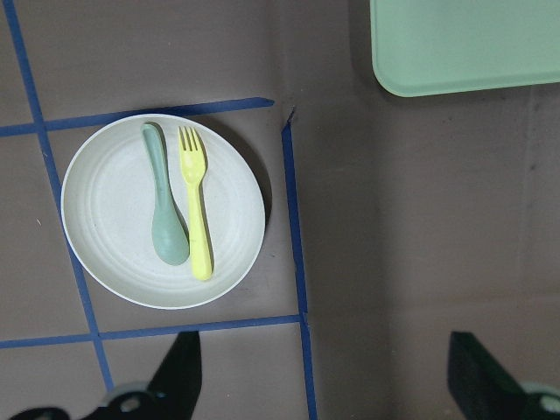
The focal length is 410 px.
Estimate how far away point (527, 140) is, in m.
0.41
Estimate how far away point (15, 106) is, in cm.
39.6
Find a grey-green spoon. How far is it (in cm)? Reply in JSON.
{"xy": [164, 206], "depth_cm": 41.8}
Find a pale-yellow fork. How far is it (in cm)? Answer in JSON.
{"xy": [196, 206], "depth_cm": 41.6}
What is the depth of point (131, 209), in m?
0.43
